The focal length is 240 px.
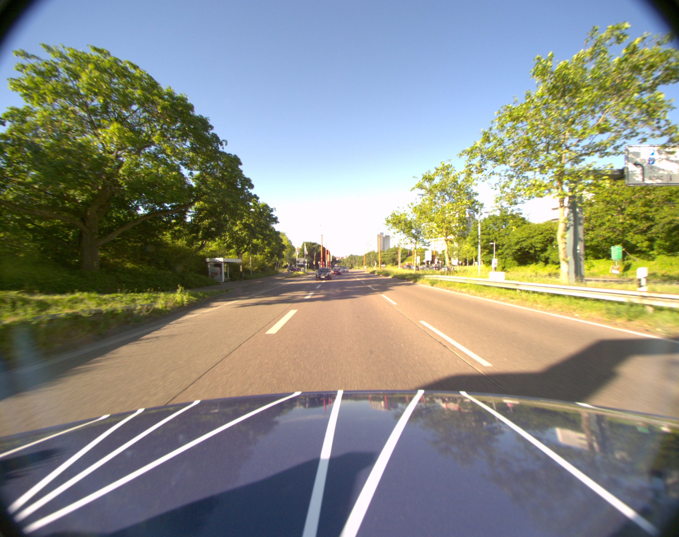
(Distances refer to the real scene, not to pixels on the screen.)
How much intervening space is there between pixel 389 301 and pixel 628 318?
6.99 m

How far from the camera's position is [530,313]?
25.0 ft

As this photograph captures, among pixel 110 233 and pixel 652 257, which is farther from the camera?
pixel 652 257

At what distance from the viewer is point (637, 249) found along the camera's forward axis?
2971 centimetres

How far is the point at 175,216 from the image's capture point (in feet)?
56.7

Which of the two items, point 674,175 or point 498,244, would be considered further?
point 498,244

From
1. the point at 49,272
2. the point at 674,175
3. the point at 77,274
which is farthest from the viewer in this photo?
the point at 674,175

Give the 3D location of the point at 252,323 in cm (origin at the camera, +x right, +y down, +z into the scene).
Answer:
(-274, 163, 741)

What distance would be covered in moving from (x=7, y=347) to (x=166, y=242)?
55.9 feet

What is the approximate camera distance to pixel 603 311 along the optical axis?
251 inches

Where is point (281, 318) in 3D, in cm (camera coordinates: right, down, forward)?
(-203, 161, 816)

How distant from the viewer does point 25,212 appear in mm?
9012

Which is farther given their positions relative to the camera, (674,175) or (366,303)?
(674,175)

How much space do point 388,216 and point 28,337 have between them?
32.0 m

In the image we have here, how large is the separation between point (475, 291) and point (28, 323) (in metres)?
14.9

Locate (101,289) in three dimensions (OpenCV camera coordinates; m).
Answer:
(-10.99, 0.82, 10.95)

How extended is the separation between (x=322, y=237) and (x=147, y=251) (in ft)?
165

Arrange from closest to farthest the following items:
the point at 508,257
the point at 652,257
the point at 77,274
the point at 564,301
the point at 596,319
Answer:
the point at 596,319
the point at 564,301
the point at 77,274
the point at 652,257
the point at 508,257

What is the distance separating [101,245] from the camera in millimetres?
11466

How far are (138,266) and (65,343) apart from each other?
1188 centimetres

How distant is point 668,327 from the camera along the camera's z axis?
4.92 metres

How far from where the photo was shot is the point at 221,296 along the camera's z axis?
1426 cm

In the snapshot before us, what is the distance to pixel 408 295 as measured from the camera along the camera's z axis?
1271cm
